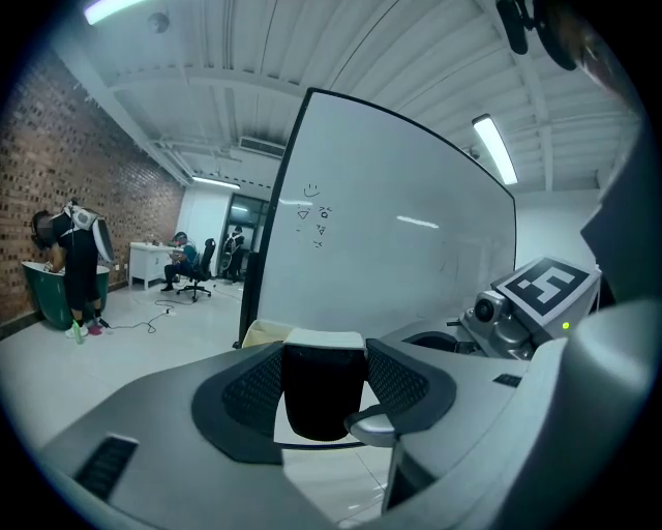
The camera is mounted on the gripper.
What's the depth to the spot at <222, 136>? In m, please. 1.908 metres
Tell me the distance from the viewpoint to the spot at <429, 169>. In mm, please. 430 millimetres
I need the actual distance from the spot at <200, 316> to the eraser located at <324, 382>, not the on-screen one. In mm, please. 2769 millimetres
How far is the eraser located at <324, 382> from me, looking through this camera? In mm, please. 85 millimetres
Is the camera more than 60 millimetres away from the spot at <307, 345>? yes
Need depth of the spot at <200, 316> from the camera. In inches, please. 74.8 inches
